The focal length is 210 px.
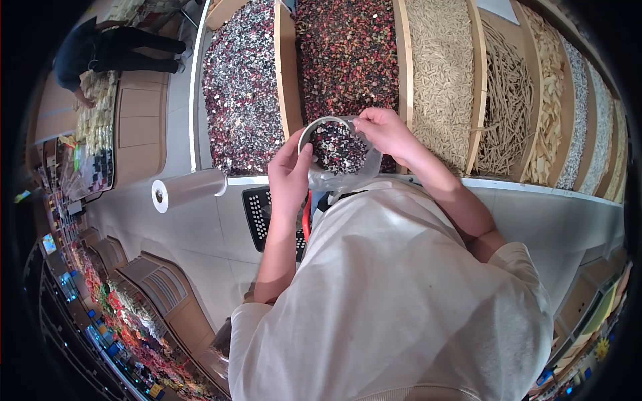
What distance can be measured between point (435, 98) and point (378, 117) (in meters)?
0.21

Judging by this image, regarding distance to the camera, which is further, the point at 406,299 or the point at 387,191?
the point at 387,191

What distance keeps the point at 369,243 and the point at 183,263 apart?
242.5cm

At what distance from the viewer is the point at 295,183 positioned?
0.33 m

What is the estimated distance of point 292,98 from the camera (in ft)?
1.58

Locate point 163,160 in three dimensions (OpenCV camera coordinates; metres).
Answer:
(-1.693, -0.503, 1.553)

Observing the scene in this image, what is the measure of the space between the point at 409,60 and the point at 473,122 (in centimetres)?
24.1

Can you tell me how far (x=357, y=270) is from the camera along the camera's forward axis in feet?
0.84

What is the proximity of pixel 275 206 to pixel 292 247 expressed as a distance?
9.0cm

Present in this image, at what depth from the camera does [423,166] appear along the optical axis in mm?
312

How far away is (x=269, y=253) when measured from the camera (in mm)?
369

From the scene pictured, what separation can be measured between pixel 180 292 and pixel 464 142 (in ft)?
9.37

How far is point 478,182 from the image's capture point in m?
0.48

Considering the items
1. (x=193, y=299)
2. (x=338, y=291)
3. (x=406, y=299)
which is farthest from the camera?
(x=193, y=299)

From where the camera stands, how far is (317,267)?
287 millimetres

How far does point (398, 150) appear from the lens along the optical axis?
1.034 ft

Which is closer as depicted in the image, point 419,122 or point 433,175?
point 433,175

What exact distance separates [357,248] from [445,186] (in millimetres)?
189

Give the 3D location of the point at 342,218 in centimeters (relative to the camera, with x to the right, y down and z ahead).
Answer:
(2.4, 1.4, 34.4)

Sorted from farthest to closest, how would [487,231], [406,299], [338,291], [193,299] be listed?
1. [193,299]
2. [487,231]
3. [338,291]
4. [406,299]

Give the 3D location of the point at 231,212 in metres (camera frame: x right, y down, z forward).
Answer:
(-0.828, 0.022, 1.601)

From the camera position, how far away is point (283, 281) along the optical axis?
0.38 meters
